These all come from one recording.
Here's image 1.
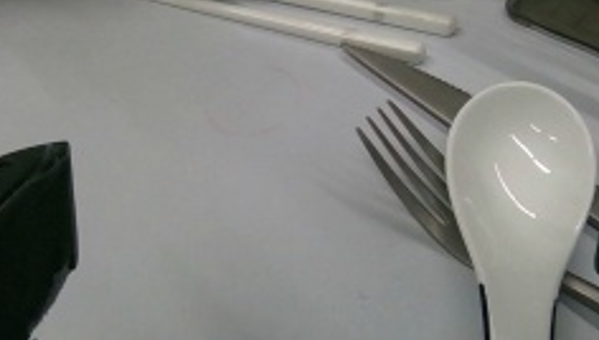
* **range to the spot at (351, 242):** 17.5 cm.
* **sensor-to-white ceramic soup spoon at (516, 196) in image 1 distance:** 16.0 cm.
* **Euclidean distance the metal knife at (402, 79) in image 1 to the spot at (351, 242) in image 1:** 7.3 cm.
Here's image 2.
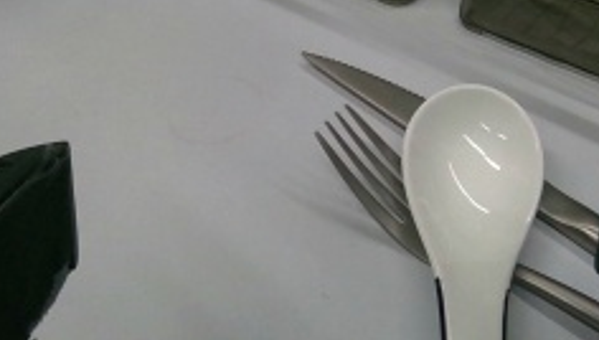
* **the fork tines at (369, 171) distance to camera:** 19.3 cm.
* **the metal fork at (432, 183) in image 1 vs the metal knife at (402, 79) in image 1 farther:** The metal knife.
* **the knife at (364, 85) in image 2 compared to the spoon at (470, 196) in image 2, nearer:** The spoon.
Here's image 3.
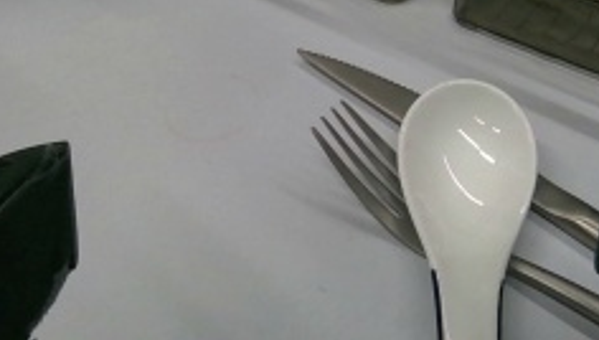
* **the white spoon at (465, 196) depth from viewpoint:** 16.6 cm.
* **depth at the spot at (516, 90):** 21.1 cm.
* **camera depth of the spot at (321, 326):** 16.2 cm.
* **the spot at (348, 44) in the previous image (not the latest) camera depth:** 23.9 cm.
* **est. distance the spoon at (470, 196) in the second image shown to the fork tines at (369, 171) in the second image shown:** 3.8 cm.
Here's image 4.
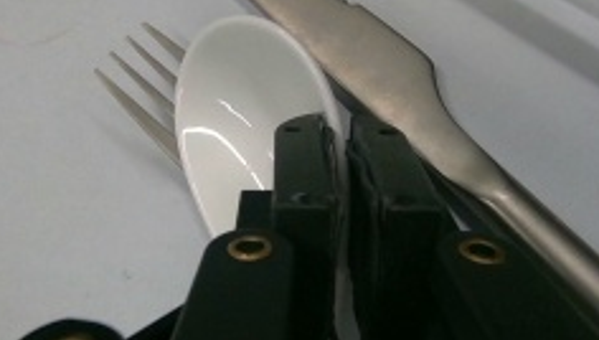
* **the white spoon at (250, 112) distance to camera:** 11.2 cm.
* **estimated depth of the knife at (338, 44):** 13.6 cm.
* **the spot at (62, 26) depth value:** 15.1 cm.
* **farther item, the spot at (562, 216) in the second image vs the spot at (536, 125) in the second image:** The spot at (536, 125) in the second image.
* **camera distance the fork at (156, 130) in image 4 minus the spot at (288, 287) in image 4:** 7.2 cm.
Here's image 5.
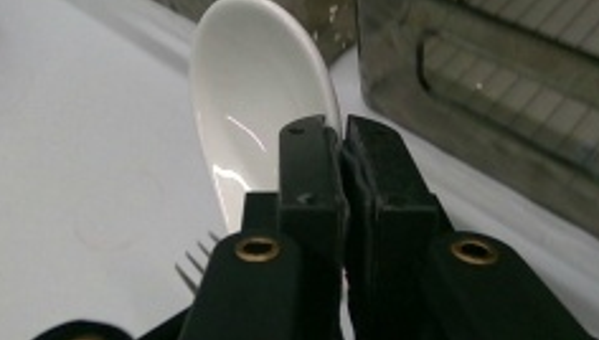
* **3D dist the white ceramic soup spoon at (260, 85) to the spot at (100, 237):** 10.8 cm.
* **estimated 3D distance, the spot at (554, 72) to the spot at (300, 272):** 12.3 cm.
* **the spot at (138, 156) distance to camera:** 24.7 cm.
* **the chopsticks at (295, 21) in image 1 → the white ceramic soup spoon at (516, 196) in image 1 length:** 12.5 cm.
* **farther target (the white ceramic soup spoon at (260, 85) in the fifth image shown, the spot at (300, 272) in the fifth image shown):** The white ceramic soup spoon at (260, 85) in the fifth image shown.
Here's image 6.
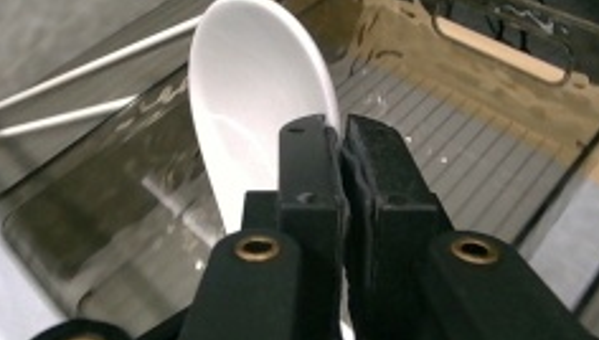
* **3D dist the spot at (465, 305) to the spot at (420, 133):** 26.7 cm.
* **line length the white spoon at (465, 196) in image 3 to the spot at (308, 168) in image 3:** 5.7 cm.
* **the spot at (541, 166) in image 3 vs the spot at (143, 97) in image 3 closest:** The spot at (541, 166) in image 3.
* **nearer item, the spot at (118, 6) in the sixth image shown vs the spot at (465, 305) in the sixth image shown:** The spot at (465, 305) in the sixth image shown.
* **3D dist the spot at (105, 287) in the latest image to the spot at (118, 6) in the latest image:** 22.0 cm.
